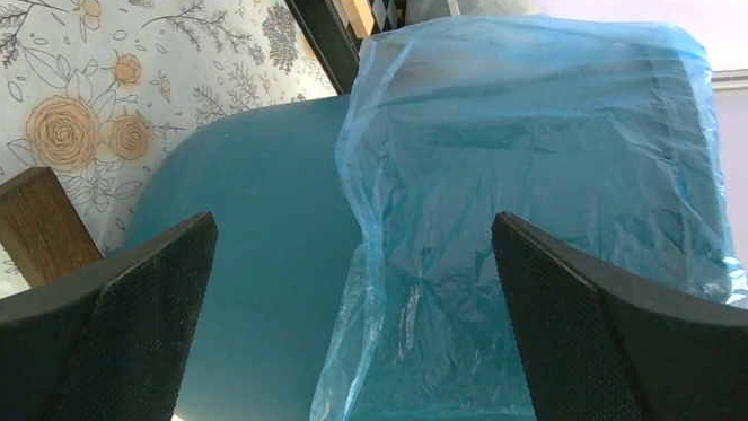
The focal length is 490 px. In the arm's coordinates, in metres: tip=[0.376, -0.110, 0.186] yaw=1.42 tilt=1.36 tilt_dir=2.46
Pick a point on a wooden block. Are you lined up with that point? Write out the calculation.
Wooden block: pixel (29, 212)
Where the gripper would land if lowered straight down: (18, 216)
Offset right in the picture ≈ 0.005 m
Offset up in the picture ≈ 0.001 m
Picture right, in the arm's axes = (cos(yaw), sin(yaw)) = (cos(1.42), sin(1.42)) = (0.150, 0.989)
Picture up, in the arm's axes = (-sin(yaw), cos(yaw)) = (-0.989, 0.150)
Move = offset right · picture right + offset up · picture up = 0.005 · (0.150, 0.989) + 0.001 · (-0.989, 0.150) = (0.000, 0.005) m
Target = tip + move = (0.376, -0.110) + (0.000, 0.005) = (0.376, -0.105) m
Distance to move = √(0.000² + 0.005²) = 0.005 m
Lined up (within 0.02 m)? 0.005 < 0.02, so yes
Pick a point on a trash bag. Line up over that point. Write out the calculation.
Trash bag: pixel (537, 116)
Where the gripper would land if lowered straight down: (18, 216)
Offset right in the picture ≈ 0.032 m
Offset up in the picture ≈ 0.033 m
Picture right, in the arm's axes = (cos(yaw), sin(yaw)) = (cos(1.42), sin(1.42)) = (0.150, 0.989)
Picture up, in the arm's axes = (-sin(yaw), cos(yaw)) = (-0.989, 0.150)
Move = offset right · picture right + offset up · picture up = 0.032 · (0.150, 0.989) + 0.033 · (-0.989, 0.150) = (-0.028, 0.037) m
Target = tip + move = (0.376, -0.110) + (-0.028, 0.037) = (0.348, -0.073) m
Distance to move = √((-0.028)² + 0.037²) = 0.046 m
Lined up before the move (within 0.02 m)? 0.046 ≥ 0.02, so no
